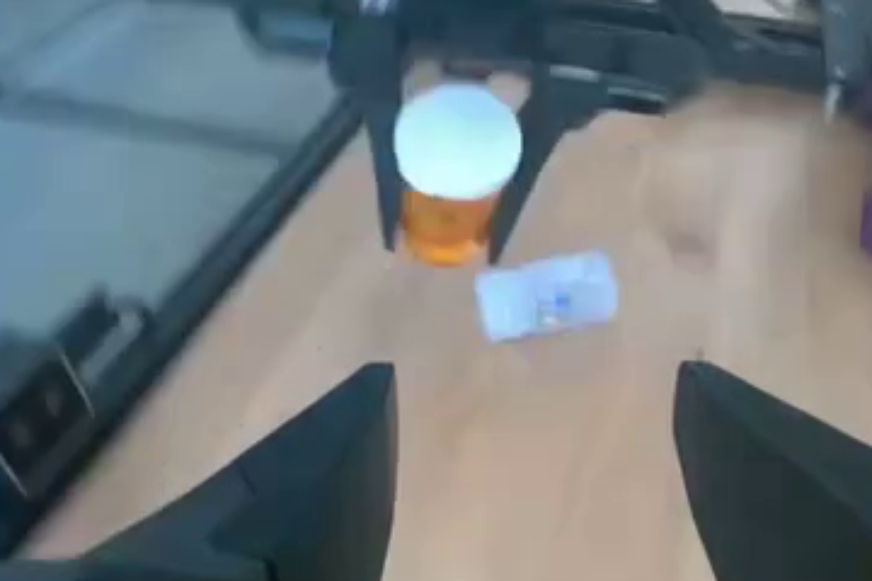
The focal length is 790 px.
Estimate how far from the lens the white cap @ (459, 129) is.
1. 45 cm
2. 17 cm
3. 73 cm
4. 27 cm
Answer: 4
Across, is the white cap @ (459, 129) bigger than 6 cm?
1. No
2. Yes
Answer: 1
